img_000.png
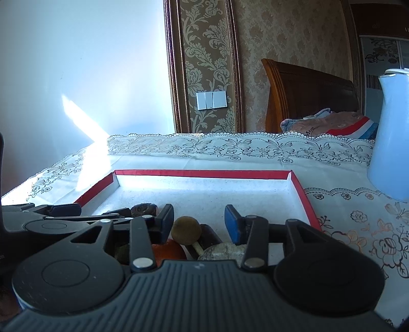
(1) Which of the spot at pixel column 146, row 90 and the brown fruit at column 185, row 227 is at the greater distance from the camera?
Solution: The spot at pixel column 146, row 90.
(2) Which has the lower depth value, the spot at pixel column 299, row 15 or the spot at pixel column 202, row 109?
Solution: The spot at pixel column 202, row 109.
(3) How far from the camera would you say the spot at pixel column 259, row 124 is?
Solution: 119.8 cm.
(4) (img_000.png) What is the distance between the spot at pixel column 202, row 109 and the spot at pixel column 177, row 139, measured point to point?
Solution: 38.8 cm.
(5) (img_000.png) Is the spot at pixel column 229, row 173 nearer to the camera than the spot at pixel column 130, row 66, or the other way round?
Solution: The spot at pixel column 229, row 173.
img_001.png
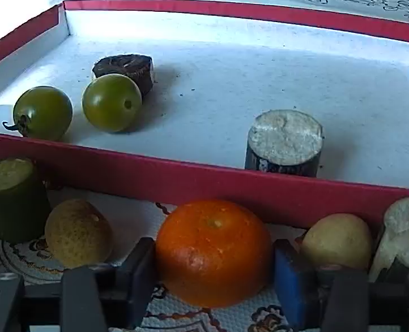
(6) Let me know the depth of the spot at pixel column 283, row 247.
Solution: 12.9 cm.
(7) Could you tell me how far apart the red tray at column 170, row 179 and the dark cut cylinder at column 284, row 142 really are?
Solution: 5.1 cm.
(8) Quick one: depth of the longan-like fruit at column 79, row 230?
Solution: 15.9 cm.
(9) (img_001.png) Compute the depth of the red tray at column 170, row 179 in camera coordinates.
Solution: 17.9 cm.
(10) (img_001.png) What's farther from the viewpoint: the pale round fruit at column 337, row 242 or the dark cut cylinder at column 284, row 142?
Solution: The dark cut cylinder.
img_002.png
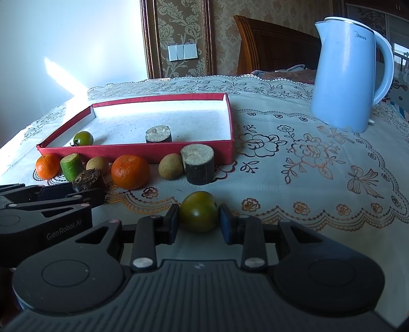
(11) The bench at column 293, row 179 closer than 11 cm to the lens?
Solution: No.
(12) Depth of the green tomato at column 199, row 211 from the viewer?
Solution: 12.6 cm.
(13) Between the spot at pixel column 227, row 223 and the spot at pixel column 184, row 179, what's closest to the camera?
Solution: The spot at pixel column 227, row 223.
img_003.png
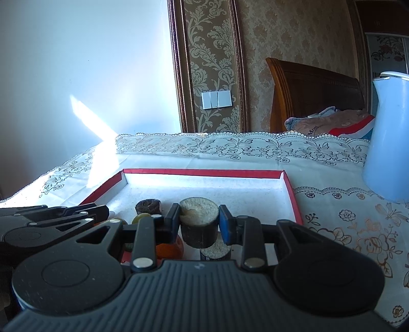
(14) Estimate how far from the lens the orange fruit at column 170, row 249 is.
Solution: 17.9 cm.
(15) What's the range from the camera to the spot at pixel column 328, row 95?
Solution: 128.9 cm.
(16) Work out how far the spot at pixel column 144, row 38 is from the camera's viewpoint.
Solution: 77.0 cm.
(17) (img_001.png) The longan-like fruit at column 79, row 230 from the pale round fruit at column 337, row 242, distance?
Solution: 9.8 cm.
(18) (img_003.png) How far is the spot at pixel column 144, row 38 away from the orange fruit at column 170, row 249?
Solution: 94.7 cm.
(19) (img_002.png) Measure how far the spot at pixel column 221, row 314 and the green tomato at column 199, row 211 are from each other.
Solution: 9.0 cm.
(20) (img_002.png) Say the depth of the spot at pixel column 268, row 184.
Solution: 19.5 cm.
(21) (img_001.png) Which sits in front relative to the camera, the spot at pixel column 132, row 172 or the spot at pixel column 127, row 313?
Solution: The spot at pixel column 127, row 313.
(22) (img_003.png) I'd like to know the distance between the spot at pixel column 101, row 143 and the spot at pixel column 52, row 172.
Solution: 27.3 cm.
